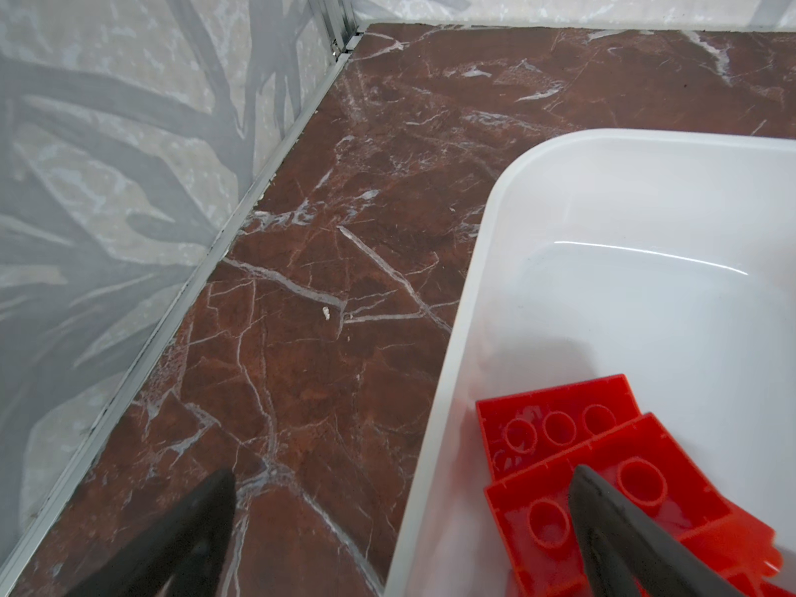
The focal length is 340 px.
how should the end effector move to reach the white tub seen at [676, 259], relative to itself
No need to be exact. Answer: Right 15 centimeters / up 2 centimeters / forward 10 centimeters.
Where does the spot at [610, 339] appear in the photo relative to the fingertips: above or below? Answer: Above.
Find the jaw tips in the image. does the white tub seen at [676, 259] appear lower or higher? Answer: Higher.
